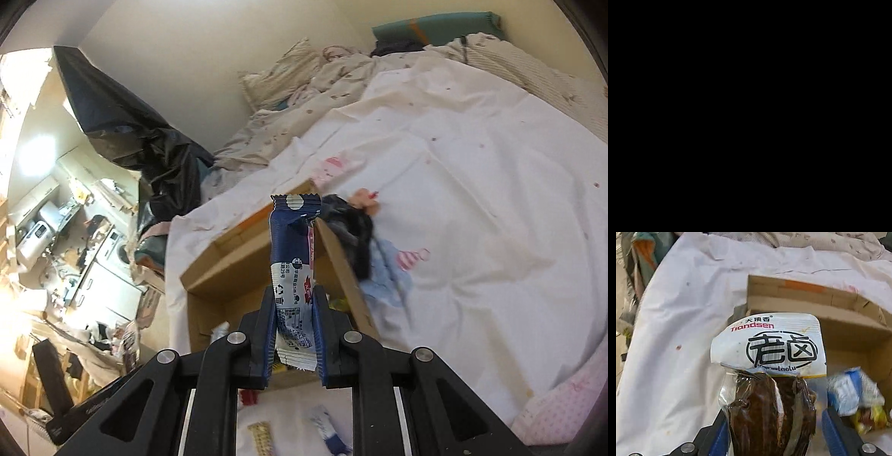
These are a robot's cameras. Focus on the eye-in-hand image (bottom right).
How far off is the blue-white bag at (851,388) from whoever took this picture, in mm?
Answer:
around 261 millimeters
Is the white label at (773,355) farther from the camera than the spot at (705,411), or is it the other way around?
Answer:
the spot at (705,411)
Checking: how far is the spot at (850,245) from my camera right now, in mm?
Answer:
around 828 millimeters
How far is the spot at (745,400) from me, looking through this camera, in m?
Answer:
around 0.096 meters
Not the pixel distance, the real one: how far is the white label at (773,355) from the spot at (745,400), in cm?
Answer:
around 3.0 centimeters
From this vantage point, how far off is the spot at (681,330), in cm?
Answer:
around 39.8 centimeters
